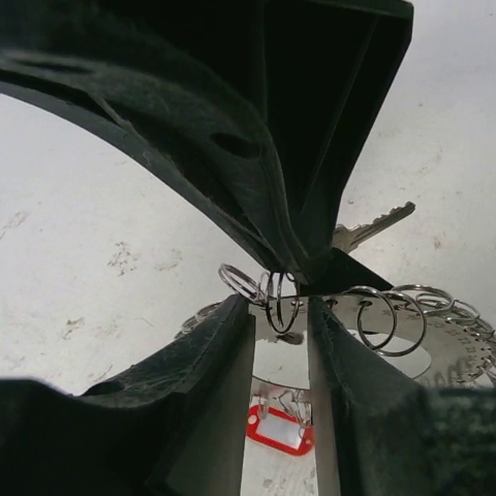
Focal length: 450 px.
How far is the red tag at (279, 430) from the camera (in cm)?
27.5
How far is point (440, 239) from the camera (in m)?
0.346
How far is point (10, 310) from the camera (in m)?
0.380
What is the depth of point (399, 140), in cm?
41.5
